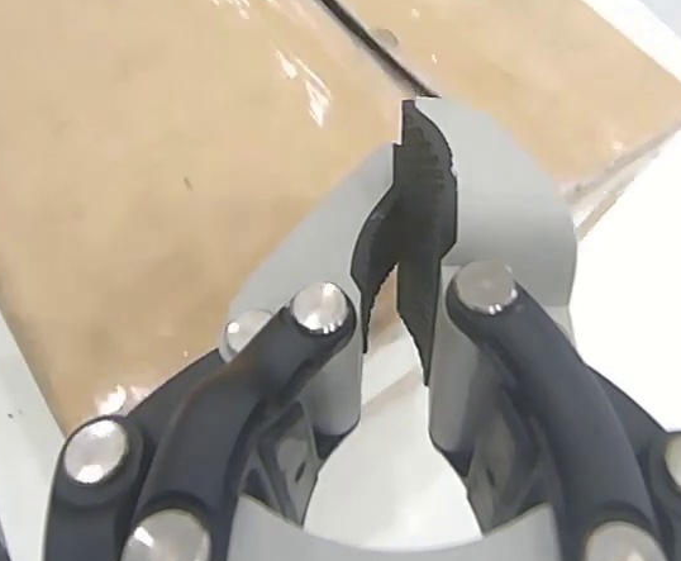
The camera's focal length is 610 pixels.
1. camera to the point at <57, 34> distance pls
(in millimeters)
189 millimeters.
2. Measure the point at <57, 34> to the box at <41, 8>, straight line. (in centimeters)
1.3 centimeters.
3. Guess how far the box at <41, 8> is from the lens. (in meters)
0.193 meters.
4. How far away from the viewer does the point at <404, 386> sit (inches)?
13.0 inches.
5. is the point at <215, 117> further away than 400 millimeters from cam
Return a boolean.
False
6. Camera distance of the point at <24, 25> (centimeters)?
18.9 centimeters.
